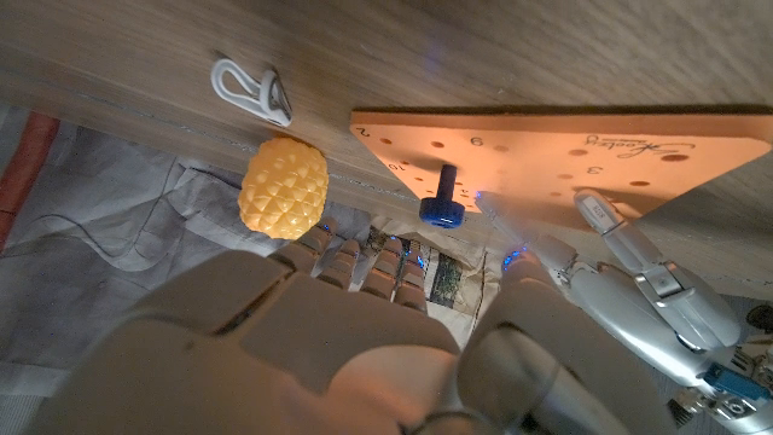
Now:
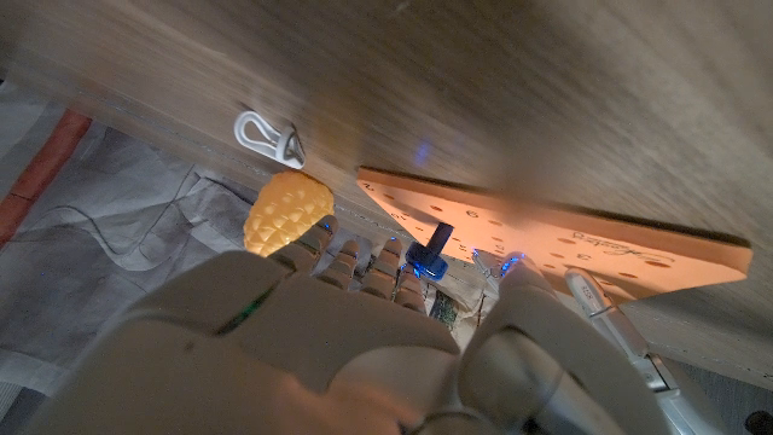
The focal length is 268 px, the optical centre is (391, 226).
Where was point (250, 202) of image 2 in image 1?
[240, 185]
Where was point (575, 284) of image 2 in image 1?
[586, 206]
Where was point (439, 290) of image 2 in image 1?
[441, 253]
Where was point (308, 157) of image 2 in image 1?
[295, 112]
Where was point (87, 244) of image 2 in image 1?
[80, 251]
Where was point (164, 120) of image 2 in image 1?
[136, 99]
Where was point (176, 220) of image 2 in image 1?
[168, 215]
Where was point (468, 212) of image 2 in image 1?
[472, 139]
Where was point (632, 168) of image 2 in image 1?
[651, 32]
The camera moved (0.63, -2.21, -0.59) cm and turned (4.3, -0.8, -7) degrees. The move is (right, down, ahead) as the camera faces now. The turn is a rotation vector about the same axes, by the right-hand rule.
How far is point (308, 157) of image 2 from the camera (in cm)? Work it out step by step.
Match in image 1: (295, 112)
Lens distortion: small, but non-square pixels can throw off triangulation
Depth by eye ~ 22.4 cm
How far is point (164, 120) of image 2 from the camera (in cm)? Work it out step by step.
Match in image 1: (136, 99)
Lens distortion: small, but non-square pixels can throw off triangulation
Depth by eye ~ 29.3 cm
